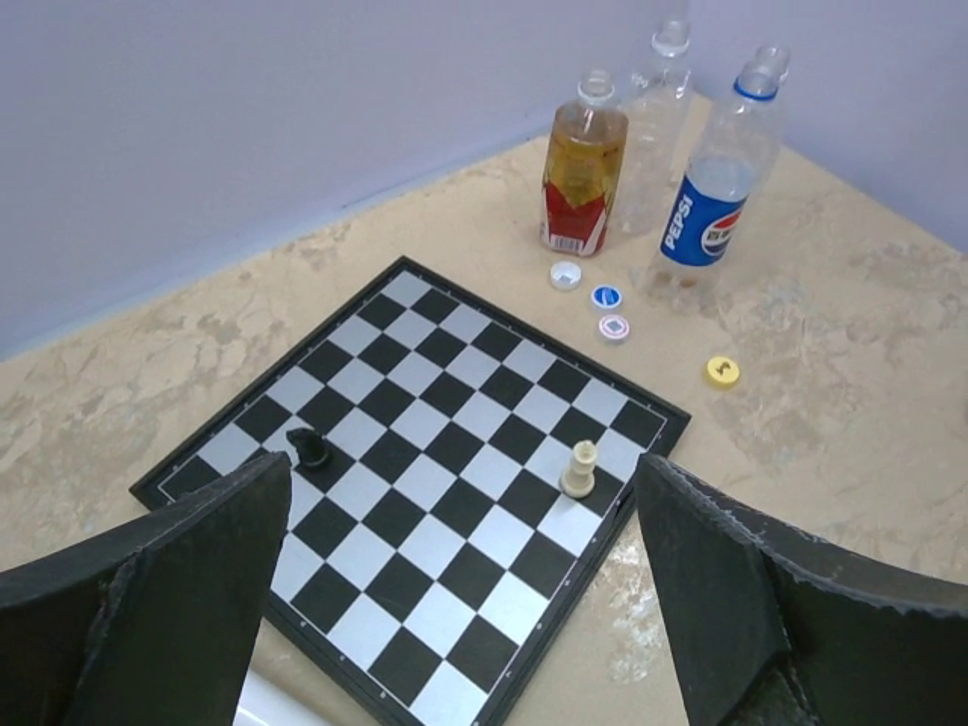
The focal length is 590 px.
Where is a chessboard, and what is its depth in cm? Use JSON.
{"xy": [439, 558], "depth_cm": 41.4}
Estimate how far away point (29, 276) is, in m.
0.53
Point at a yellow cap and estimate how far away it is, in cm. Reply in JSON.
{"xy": [720, 369], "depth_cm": 53.2}
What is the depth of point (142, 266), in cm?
58.9
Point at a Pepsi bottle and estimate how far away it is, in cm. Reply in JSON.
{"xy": [731, 162], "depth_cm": 45.4}
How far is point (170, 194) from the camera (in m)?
0.56
